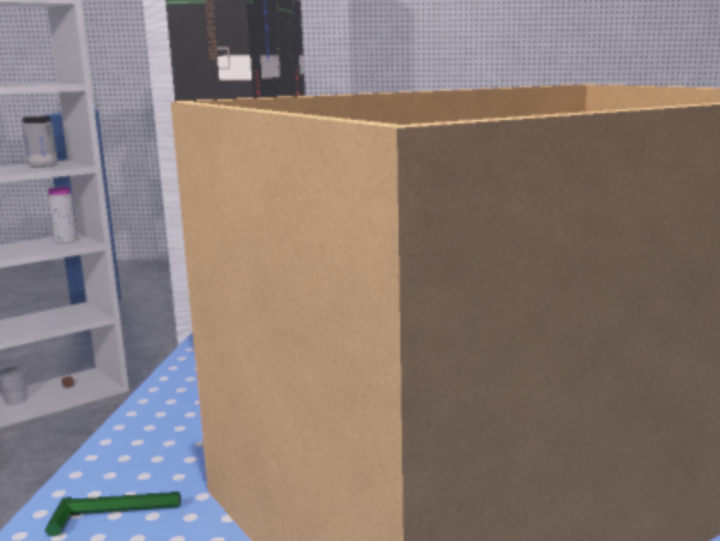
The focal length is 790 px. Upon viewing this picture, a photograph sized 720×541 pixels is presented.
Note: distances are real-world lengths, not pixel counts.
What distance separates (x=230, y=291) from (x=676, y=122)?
211 millimetres

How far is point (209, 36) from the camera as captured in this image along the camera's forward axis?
56.1 centimetres

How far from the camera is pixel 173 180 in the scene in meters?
1.74

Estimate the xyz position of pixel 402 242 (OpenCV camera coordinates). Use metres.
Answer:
(0.013, -0.009, 0.248)

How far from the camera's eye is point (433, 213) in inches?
9.91

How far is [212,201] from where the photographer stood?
1.234 feet

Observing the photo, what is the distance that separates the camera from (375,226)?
0.26m

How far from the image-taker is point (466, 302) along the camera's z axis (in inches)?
10.52

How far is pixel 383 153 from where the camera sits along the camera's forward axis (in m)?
0.25

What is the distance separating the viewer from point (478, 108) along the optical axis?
498 mm

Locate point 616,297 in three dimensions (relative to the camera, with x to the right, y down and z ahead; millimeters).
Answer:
(103, 11, 310)

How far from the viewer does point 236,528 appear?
42.3 cm

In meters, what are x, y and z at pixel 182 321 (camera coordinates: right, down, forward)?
(-0.404, 0.115, 1.821)

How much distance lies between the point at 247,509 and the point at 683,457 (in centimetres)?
21.9
